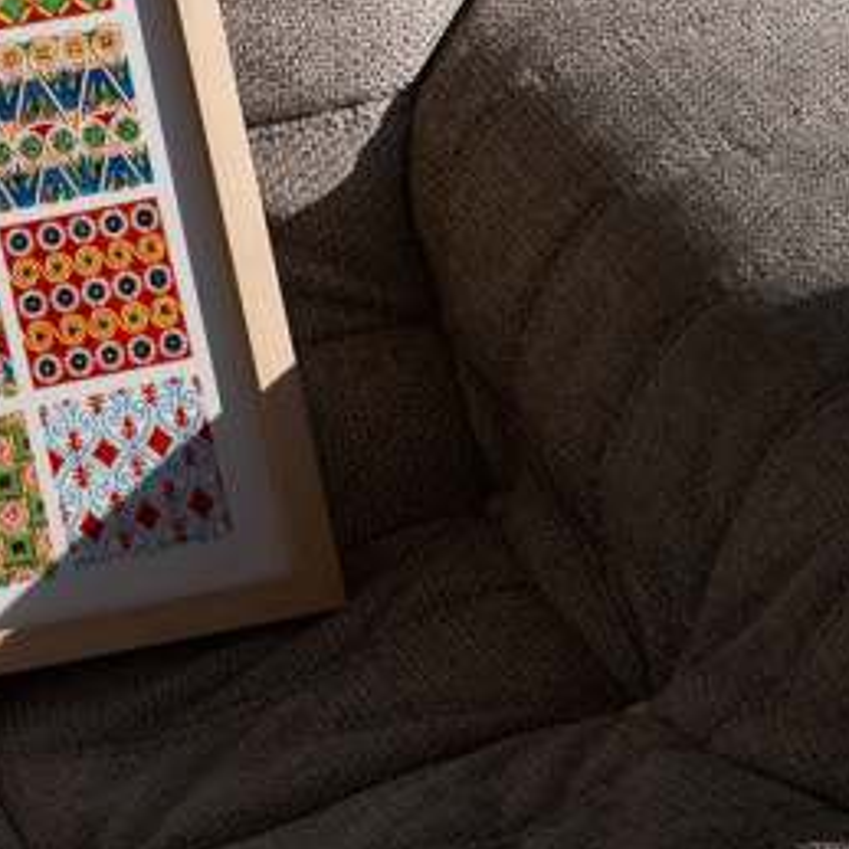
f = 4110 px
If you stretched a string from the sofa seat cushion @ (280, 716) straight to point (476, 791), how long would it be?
~0.13 m
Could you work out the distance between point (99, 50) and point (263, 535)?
~0.27 m
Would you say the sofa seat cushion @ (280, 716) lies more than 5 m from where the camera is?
No
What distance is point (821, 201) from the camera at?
~2.06 m
